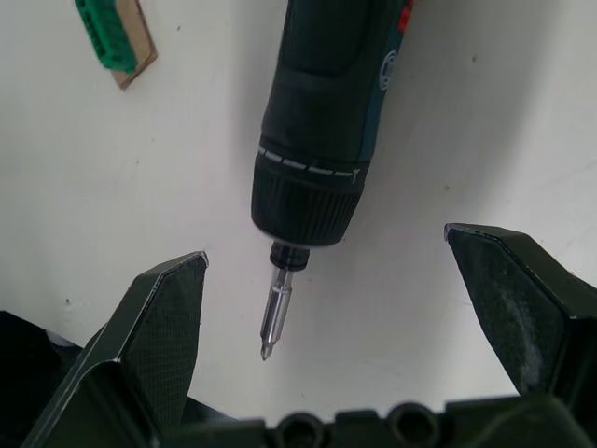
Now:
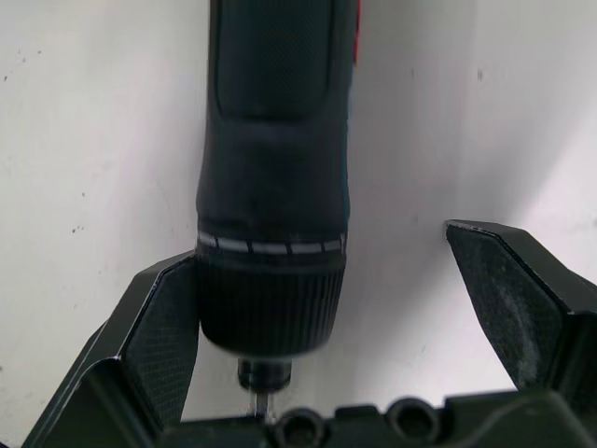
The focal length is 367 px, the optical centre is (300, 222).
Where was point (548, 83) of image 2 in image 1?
[545, 41]
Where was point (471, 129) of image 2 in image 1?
[482, 102]
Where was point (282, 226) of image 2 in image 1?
moved
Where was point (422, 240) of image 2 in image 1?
[462, 201]
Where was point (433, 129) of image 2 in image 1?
[449, 111]
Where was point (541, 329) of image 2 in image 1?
on the gripper
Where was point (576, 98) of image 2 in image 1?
[576, 46]
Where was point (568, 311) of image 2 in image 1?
on the gripper
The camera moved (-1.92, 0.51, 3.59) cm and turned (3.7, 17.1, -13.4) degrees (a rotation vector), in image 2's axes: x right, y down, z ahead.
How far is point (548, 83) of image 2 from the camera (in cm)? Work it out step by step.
Match in image 1: (545, 41)
Lens distortion: small
With the camera's turn undone = (545, 41) rotated by (-3.7, -17.1, 13.4) degrees = (432, 132)
Disparity in x = 432 - 548 = -116 px
Pixels from centre = 432 - 300 = 132 px
Depth = (focal length * move right - pixels from centre * move ahead) / disparity = (367 * (-1.92) - 132 * 3.59) / (-116) = (-704.64 - 473.88) / (-116) = -1178.52 / (-116) = 10.2 cm
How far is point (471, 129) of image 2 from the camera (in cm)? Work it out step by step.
Match in image 1: (482, 102)
Lens distortion: small
With the camera's turn undone = (482, 102) rotated by (-3.7, -17.1, 13.4) degrees = (376, 166)
Disparity in x = 376 - 471 = -95 px
Pixels from centre = 376 - 300 = 76 px
Depth = (focal length * move right - pixels from centre * move ahead) / disparity = (367 * (-1.92) - 76 * 3.59) / (-95) = (-704.64 - 272.84) / (-95) = -977.48 / (-95) = 10.3 cm
